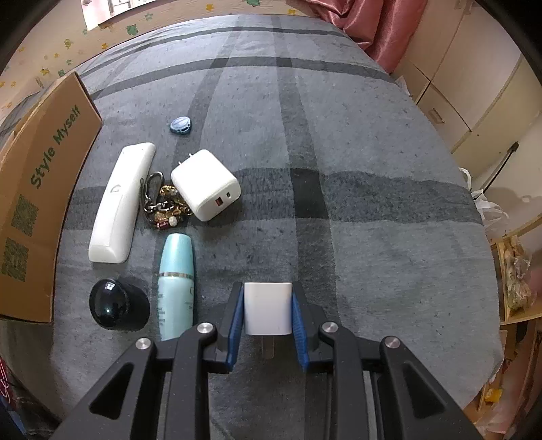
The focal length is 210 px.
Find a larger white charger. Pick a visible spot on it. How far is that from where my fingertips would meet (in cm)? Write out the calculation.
Where the fingertips would meet: pixel (269, 292), depth ≈ 12.9 cm
Larger white charger: pixel (206, 186), depth ≈ 15.0 cm
Forward = object depth − fingertip depth = 15.0 − 12.9 = 2.1 cm
Right of the fingertips ≈ -4.7 cm
Down from the fingertips ≈ -7.3 cm
Total distance = √(forward² + right² + down²) = √(2.1² + (-4.7)² + (-7.3)²) = 8.9 cm
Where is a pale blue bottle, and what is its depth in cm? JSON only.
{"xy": [176, 284], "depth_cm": 12.5}
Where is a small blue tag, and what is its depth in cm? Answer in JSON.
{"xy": [181, 125], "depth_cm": 20.1}
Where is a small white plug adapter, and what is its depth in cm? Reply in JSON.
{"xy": [267, 308], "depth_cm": 10.6}
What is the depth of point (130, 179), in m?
0.16
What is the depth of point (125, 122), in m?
0.21
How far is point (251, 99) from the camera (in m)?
0.22
